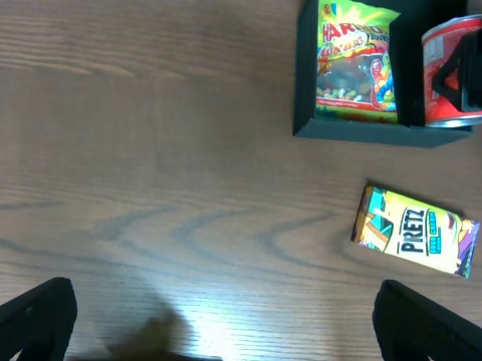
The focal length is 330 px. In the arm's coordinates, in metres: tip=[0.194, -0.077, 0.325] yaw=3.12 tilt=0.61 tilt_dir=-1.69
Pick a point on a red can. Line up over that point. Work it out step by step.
Red can: at (442, 39)
Going straight down, the gripper lands at: (204, 244)
Error right in the image ≈ 0.245 m
Error up in the image ≈ 0.218 m
Image right, in the arm's axes = (cos(yaw), sin(yaw)) = (cos(3.12), sin(3.12)) = (-1.000, 0.022)
Image up, in the arm's axes = (-sin(yaw), cos(yaw)) = (-0.022, -1.000)
Move = error right × image right + error up × image up = 0.245 × (-1.000, 0.022) + 0.218 × (-0.022, -1.000) = (-0.250, -0.213) m
Goal = tip + move = (0.194, -0.077) + (-0.250, -0.213) = (-0.056, -0.290) m
Length of the move = √((-0.250)² + (-0.213)²) = 0.328 m
Lined up already (within 0.02 m)? 0.328 ≥ 0.02, so no
